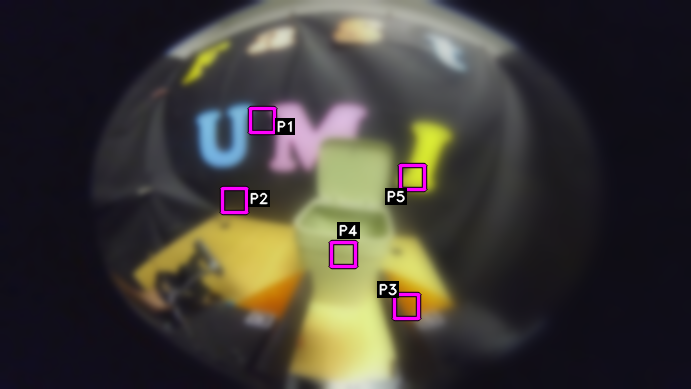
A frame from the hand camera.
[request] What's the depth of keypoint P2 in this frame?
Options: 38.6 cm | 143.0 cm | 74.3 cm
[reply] 74.3 cm
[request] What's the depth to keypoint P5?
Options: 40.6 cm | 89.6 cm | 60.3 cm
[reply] 60.3 cm
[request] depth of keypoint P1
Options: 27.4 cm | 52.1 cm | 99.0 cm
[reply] 52.1 cm
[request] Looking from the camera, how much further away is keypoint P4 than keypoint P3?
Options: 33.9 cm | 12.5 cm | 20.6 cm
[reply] 20.6 cm
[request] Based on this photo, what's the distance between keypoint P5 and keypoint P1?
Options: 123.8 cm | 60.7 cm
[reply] 60.7 cm
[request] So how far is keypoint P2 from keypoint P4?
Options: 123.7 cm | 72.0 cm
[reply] 72.0 cm
